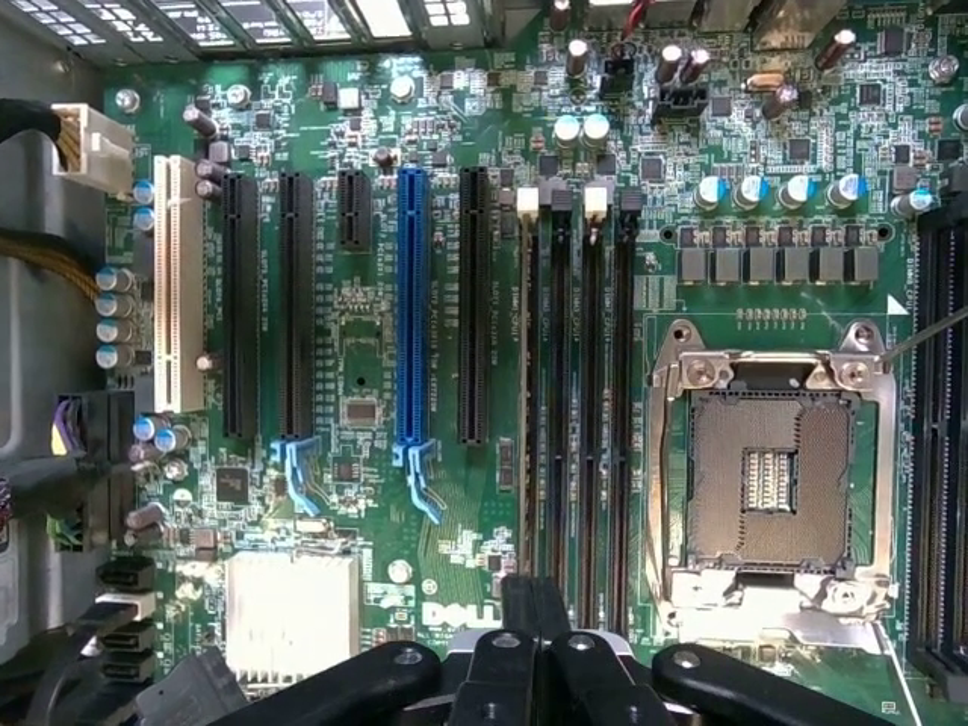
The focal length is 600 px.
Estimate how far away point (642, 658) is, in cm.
19.7
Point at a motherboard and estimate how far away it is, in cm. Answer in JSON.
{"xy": [362, 377], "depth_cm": 20.6}
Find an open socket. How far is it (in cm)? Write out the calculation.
Position in the image: (767, 478)
Endpoints: (769, 638), (771, 352)
Size in pixels = sqrt((771 - 769)**2 + (638 - 352)**2) = 286 px
True size ~ 9.0 cm
Depth = focal length * true size / size in pixels = 600 * 9.0 / 286 = 18.9 cm
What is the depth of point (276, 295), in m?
0.208
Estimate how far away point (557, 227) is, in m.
0.187
